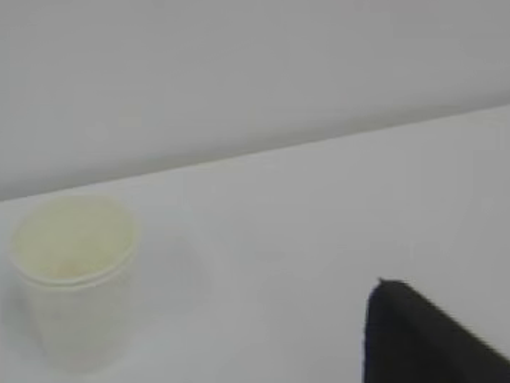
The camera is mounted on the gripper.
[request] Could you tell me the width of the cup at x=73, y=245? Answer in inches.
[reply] About 2.1 inches.
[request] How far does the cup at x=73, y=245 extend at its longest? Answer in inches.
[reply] close to 3.9 inches
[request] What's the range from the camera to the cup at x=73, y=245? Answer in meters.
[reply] About 0.402 meters.
